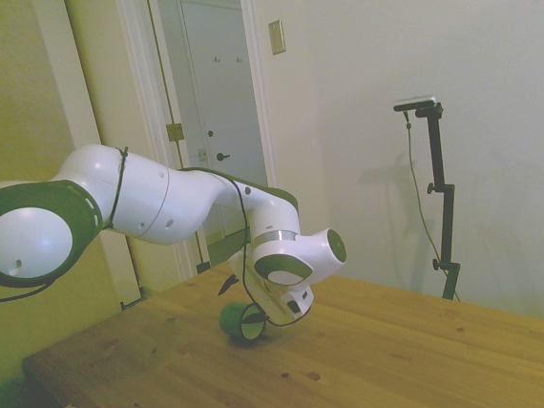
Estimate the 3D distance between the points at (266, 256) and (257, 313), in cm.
27.0
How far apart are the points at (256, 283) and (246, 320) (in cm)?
12.5
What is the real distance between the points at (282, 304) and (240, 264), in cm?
12.4
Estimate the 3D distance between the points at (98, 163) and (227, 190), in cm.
22.6
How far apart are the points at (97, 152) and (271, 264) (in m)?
0.321
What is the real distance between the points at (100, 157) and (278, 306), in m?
0.500
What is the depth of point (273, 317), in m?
0.837
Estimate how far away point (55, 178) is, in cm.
44.5
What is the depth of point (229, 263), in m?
0.830
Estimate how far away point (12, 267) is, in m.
0.344
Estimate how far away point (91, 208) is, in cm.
41.0
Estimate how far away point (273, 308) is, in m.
0.826
